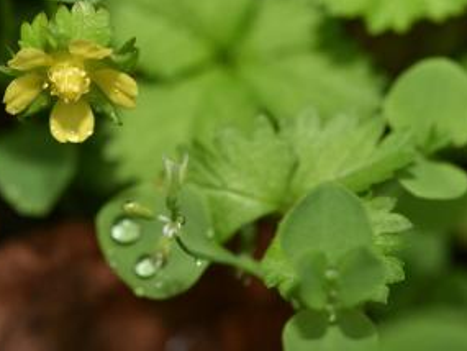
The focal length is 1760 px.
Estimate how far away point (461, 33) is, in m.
0.211
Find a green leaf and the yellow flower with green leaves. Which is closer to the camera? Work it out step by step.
Green leaf: at (222, 56), depth ≈ 19.2 cm
Yellow flower with green leaves: at (71, 72), depth ≈ 15.1 cm
Compare the depths: 15.1 < 19.2
Closer: yellow flower with green leaves
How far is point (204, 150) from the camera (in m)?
0.161
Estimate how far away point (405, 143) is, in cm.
15.7
